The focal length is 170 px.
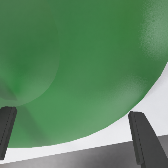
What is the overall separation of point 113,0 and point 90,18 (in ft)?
0.036

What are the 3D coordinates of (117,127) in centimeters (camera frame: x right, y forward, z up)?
(3.1, 15.4, -4.0)

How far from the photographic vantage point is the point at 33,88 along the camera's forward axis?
10.7cm

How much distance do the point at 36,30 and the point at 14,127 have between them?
9.2 cm

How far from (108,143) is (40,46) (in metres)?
0.140

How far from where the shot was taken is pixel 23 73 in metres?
0.097

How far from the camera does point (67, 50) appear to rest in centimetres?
8.1

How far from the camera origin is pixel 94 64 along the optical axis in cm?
8.2

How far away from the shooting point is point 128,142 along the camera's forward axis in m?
0.184

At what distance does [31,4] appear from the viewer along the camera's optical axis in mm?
66

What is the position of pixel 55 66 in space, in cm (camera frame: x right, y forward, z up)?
(-1.6, 9.2, 1.0)

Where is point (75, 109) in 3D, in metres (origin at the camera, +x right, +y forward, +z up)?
(-0.006, 0.111, -0.017)

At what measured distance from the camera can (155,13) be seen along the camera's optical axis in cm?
5.7

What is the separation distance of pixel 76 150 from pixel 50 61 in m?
0.154

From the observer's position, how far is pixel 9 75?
98 mm

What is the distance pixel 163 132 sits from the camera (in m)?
0.161
